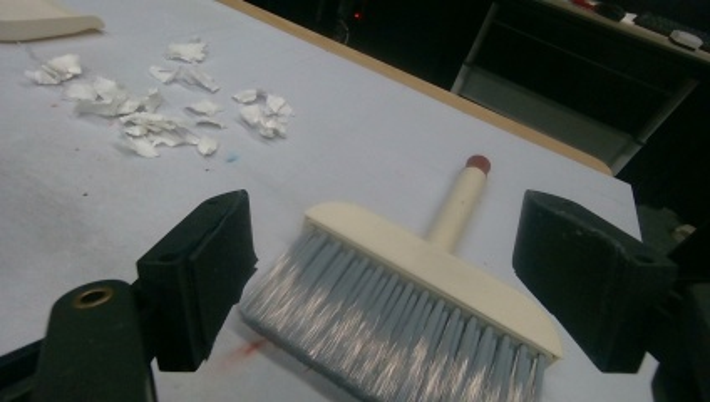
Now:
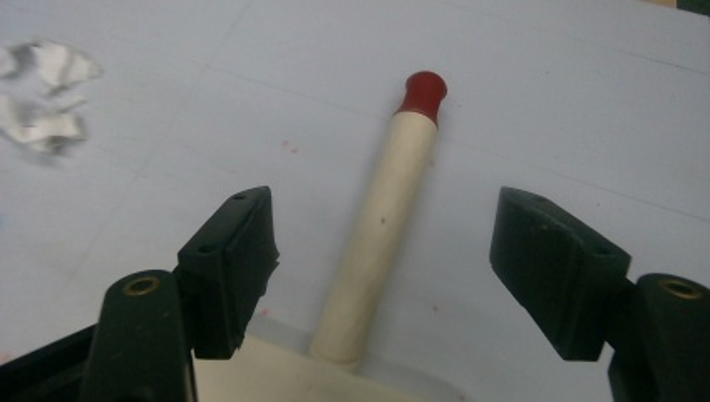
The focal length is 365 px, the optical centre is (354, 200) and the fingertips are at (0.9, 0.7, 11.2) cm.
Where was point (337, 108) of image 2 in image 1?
[426, 163]
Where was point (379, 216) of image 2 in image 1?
[460, 199]
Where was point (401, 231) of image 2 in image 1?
[467, 218]
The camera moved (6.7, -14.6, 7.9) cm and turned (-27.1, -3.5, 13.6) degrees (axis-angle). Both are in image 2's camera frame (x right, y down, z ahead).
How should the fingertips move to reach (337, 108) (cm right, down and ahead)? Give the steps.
In image 1: (426, 163)
Lens distortion: small
Corrected for the turn = (426, 163) rotated by (27.1, 3.5, -13.6) degrees = (430, -61)
Shift in y = -61 - 108 = -169 px
Pixels from centre = -61 - 200 = -261 px
Depth = (focal length * move down - pixels from centre * move ahead) / shift = (365 * (-14.6) - (-261) * 7.9) / (-169) = (-5329 - (-2061.9)) / (-169) = -3267.1 / (-169) = 19.3 cm
Right of the camera = (x - centre x) * depth / focal length = (337 - 354) * 19.3 / 365 = -0.9 cm
Down from the camera = (y - centre y) * depth / focal length = (108 - 200) * 19.3 / 365 = -4.9 cm
From the fingertips = (right, down, depth) - fingertips = (-0.9, -4.9, 19.3) - (0.9, 0.7, 11.2) = (-1.8, -5.6, 8.1) cm
Between the fingers? no
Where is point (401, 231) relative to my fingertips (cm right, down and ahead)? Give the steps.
In image 1: (467, 218)
Lens distortion: small
Corrected for the turn = (467, 218) rotated by (27.1, 3.5, -13.6) degrees = (486, -1)
Shift in y = -1 - 231 = -232 px
Pixels from centre = -1 - 200 = -201 px
Depth = (focal length * move down - pixels from centre * move ahead) / shift = (365 * (-14.6) - (-201) * 7.9) / (-232) = (-5329 - (-1587.9)) / (-232) = -3741.1 / (-232) = 16.1 cm
Right of the camera = (x - centre x) * depth / focal length = (401 - 354) * 16.1 / 365 = 2.1 cm
Down from the camera = (y - centre y) * depth / focal length = (231 - 200) * 16.1 / 365 = 1.4 cm
From the fingertips = (right, down, depth) - fingertips = (2.1, 1.4, 16.1) - (0.9, 0.7, 11.2) = (1.2, 0.7, 4.9) cm
Between the fingers? no
